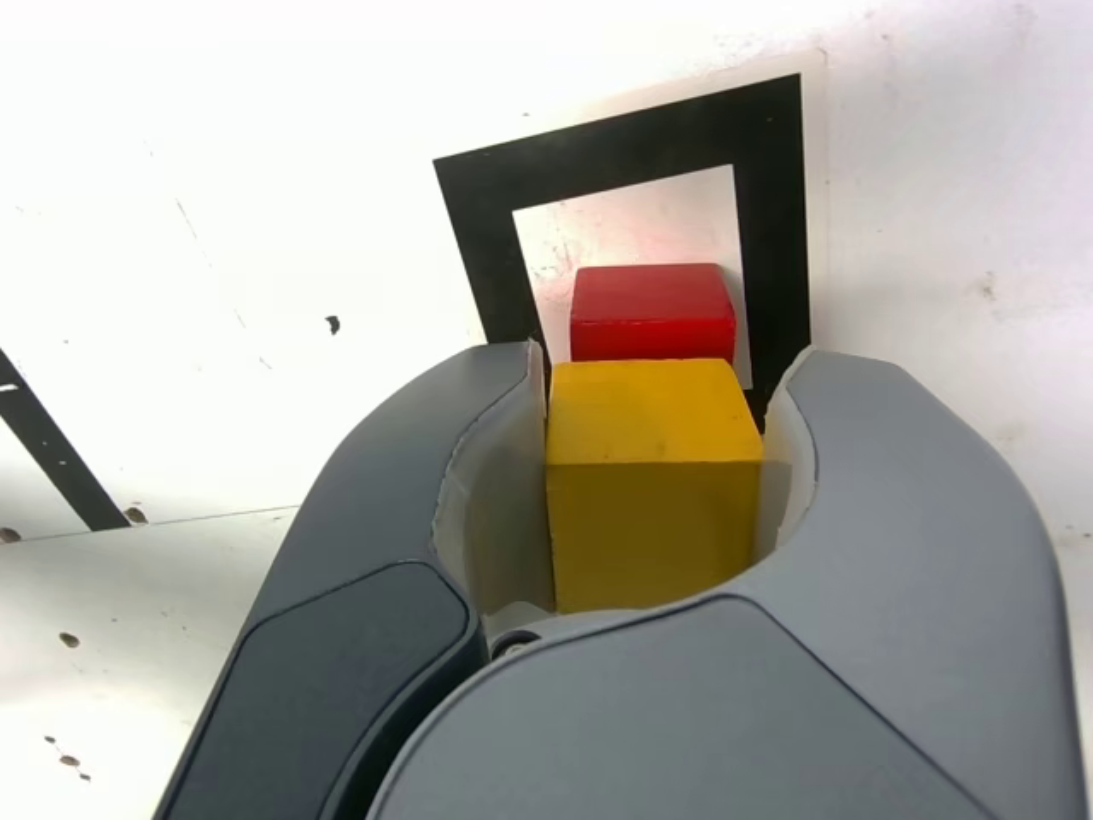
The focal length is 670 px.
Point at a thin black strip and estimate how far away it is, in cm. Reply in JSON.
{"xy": [48, 436], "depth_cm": 25.0}
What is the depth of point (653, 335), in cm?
16.1
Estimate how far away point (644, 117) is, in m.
0.17
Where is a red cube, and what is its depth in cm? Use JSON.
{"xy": [651, 313], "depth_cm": 16.3}
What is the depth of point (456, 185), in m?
0.19
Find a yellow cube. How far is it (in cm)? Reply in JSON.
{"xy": [649, 477], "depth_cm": 11.8}
